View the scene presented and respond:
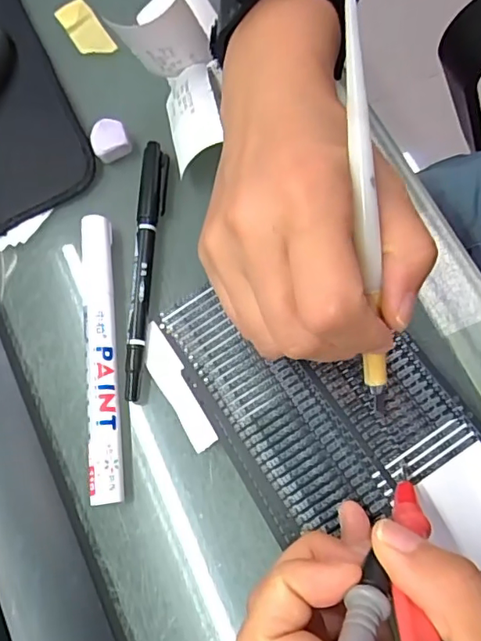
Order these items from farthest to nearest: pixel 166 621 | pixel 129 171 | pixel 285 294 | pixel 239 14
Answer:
pixel 129 171
pixel 239 14
pixel 166 621
pixel 285 294

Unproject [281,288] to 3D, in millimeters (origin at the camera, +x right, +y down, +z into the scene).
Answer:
(14, -11, 183)

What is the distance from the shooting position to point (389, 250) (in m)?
0.20

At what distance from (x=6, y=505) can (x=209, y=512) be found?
0.09 meters

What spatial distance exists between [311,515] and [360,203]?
0.13m

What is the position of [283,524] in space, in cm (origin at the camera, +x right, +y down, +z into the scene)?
(1.8, 8.7, 21.6)

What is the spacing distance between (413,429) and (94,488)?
0.14 m

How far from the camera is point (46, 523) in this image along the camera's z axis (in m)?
0.23

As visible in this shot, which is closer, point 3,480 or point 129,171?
point 3,480

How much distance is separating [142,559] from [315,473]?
3.47 inches

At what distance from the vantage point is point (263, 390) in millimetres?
235

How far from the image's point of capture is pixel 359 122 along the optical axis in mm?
183

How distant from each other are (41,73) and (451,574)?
33.8cm

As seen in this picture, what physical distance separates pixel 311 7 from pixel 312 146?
9.4 centimetres

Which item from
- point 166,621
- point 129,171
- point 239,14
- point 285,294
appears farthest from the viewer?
point 129,171

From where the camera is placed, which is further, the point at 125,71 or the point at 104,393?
the point at 125,71

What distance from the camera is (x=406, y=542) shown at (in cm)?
16.0

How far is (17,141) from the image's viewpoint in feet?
0.99

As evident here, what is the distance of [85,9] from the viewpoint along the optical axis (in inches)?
13.19

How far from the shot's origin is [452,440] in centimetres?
21.8

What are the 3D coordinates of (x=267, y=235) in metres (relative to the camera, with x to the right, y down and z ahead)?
(0.009, -0.029, 0.183)

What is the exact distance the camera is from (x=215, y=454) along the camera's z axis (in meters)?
0.24

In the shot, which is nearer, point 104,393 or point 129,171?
point 104,393
